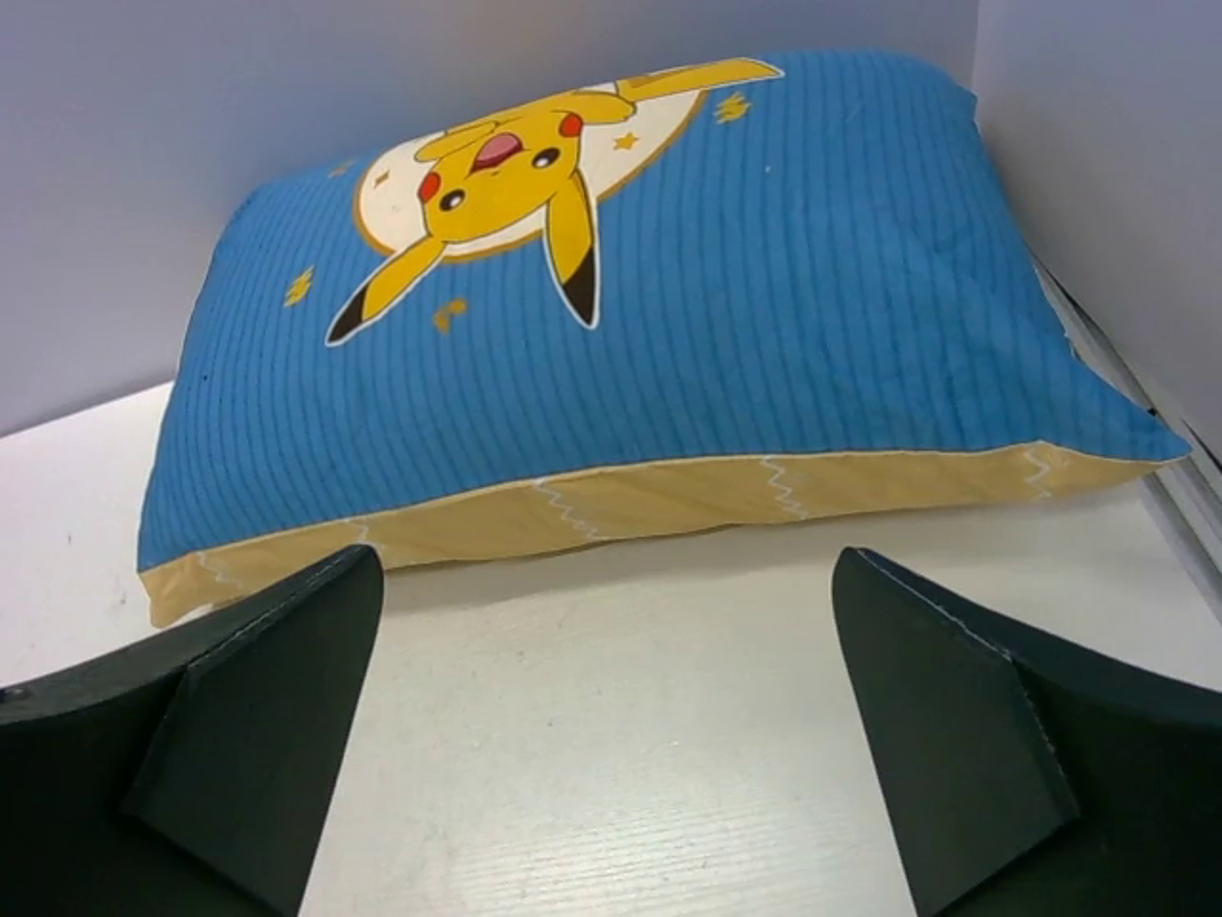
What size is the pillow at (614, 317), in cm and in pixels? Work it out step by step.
True size ≈ 52.2 cm
Edge pixels: (179, 379), (1026, 259)
Size in pixels = √((1026 − 179)² + (379 − 259)²) = 855 px
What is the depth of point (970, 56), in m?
0.603
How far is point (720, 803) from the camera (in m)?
0.438
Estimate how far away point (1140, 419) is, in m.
0.354
